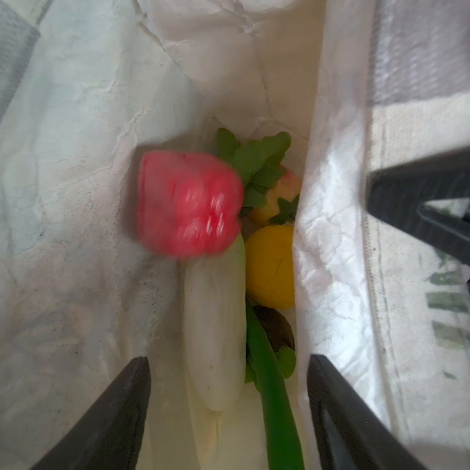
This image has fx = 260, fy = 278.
Prompt: Does the wrinkled red pepper seen at (189,185) measure wider than 3.3cm across?
(A) Yes (B) No
Response: (A)

Prompt: What depth does the camera see the wrinkled red pepper seen at (189,185) at?
(A) 3.9cm (B) 13.8cm (C) 7.4cm
Response: (B)

